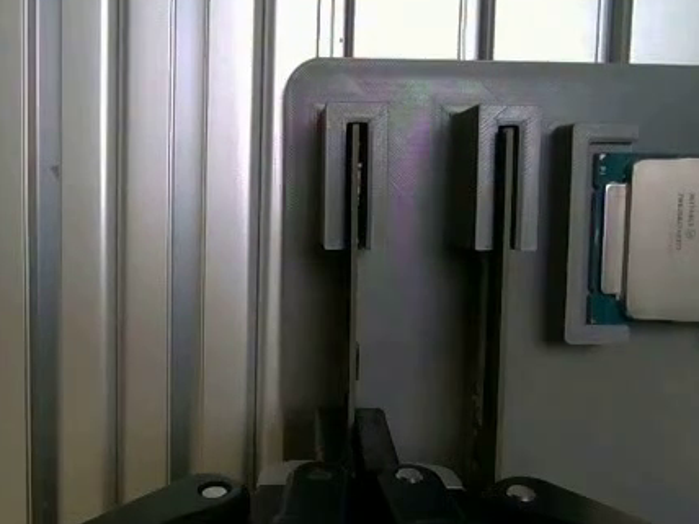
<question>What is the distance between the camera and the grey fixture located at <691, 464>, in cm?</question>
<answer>19</answer>
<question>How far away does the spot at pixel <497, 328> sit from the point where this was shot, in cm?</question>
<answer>16</answer>
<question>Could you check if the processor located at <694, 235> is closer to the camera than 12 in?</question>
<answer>Yep</answer>
